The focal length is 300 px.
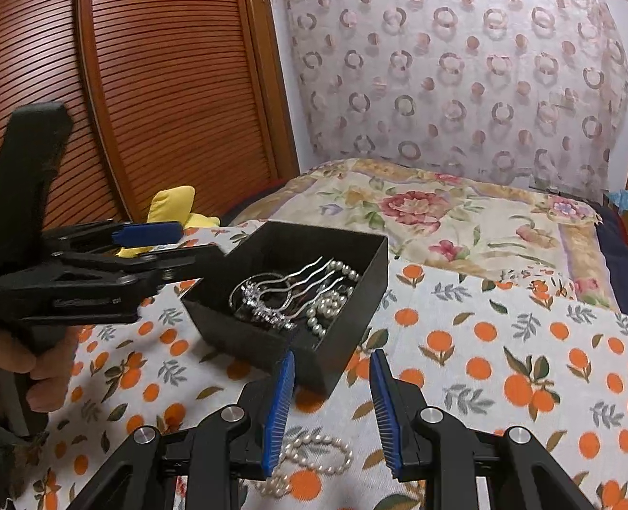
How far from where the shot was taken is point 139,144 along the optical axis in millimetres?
756

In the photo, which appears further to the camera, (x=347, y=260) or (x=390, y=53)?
(x=390, y=53)

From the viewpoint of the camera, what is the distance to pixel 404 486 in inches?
4.96

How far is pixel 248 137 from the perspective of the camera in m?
1.18

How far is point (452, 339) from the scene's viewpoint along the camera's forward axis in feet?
0.69

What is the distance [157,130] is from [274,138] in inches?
24.12

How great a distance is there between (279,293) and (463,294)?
168 mm

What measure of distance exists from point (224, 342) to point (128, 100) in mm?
867

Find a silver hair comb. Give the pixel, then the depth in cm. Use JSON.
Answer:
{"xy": [307, 274], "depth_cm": 27.3}

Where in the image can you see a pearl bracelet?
[314, 461]

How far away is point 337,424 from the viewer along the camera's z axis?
0.17 meters

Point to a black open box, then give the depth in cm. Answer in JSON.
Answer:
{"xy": [357, 255], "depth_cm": 26.2}

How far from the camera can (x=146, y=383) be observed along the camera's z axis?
0.22 m

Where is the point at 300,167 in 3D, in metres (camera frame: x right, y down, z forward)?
(-0.116, -0.713, 2.342)

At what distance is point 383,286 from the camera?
0.834 ft

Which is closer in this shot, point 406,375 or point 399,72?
point 406,375

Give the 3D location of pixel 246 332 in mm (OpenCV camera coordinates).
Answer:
(-44, 50, 186)

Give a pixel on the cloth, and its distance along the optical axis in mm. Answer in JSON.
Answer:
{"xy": [526, 394], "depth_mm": 152}

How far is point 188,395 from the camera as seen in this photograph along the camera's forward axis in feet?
0.67

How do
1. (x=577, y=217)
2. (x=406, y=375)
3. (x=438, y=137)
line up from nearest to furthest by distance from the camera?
(x=406, y=375), (x=577, y=217), (x=438, y=137)

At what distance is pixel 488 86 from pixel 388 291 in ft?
6.01
